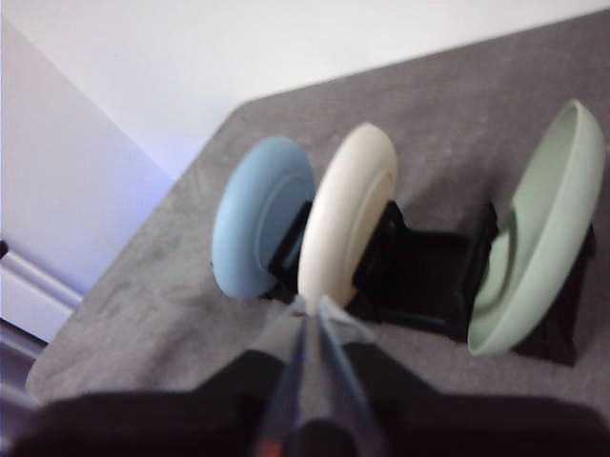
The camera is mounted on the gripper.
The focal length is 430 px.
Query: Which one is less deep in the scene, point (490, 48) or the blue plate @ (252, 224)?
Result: The blue plate @ (252, 224), I think.
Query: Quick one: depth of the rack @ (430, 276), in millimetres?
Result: About 459 mm.
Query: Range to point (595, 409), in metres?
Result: That's 0.31 m.
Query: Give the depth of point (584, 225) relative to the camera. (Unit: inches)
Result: 10 in or so.
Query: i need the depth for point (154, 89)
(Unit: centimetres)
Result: Maybe 119 cm.
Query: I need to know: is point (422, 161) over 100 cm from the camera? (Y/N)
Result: N
